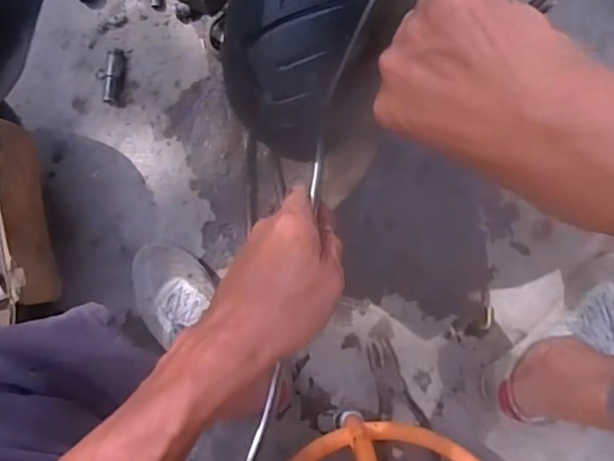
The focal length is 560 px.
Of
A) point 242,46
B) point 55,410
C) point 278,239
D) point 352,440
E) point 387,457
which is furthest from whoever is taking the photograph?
point 387,457

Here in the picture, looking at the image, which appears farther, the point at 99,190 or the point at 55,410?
the point at 99,190

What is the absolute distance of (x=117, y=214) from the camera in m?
0.769

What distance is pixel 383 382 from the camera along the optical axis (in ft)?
2.476

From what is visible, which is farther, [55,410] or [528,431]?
[528,431]

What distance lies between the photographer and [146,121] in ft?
2.548

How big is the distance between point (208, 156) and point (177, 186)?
0.197 feet

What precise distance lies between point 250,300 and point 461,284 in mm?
468

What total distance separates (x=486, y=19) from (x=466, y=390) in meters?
0.602

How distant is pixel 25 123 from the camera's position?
2.518 ft

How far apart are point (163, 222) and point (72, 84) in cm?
23.9

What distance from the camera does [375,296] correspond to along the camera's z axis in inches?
30.00

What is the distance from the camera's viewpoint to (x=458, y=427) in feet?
2.458

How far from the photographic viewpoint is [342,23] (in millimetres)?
317

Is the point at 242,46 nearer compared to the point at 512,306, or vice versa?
the point at 242,46

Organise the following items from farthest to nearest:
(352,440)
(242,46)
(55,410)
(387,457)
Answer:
(387,457)
(352,440)
(55,410)
(242,46)

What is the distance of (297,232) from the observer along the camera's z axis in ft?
1.230

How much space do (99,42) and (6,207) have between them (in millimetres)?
312

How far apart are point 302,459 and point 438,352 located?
8.93 inches

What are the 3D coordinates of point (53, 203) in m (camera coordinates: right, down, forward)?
(-0.351, -0.038, 0.763)

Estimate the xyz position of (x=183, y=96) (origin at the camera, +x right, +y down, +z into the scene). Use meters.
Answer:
(-0.175, -0.189, 0.771)

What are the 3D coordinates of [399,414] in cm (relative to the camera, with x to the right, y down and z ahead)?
(11.8, 23.3, 75.1)

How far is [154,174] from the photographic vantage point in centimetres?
77.3
